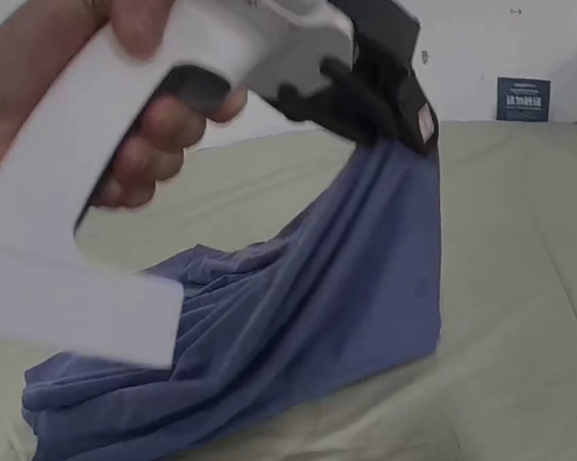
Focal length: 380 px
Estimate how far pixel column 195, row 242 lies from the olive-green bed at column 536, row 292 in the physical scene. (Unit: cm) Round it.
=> approx 44 cm
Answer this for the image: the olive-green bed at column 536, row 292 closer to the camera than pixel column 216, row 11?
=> no
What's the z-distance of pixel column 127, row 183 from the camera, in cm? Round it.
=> Maybe 15 cm.
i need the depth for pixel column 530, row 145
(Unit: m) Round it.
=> It's 0.68 m away.
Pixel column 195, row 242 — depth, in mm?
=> The camera is 547 mm from pixel column 195, row 242.
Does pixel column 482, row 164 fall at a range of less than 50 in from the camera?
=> yes
